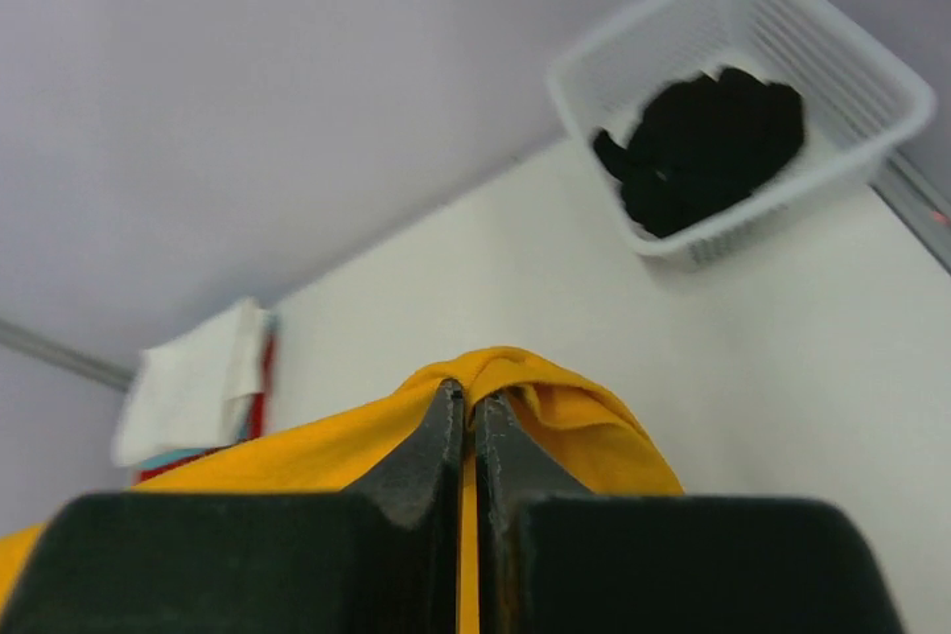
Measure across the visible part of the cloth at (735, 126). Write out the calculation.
Actual span ≈ 20.2 cm
Edge pixels: (620, 188), (798, 93)
Span in pixels = sqrt((798 - 620)^2 + (188 - 93)^2) = 202 px
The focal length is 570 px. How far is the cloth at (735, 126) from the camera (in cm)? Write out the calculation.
Depth = focal length * actual span / span in pixels = 570 * 20.2 / 202 = 57.0 cm
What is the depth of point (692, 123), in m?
0.56
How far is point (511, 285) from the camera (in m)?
0.68
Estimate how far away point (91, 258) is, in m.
0.86
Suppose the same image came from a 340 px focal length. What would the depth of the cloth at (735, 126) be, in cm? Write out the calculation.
Depth = focal length * actual span / span in pixels = 340 * 20.2 / 202 = 34.0 cm
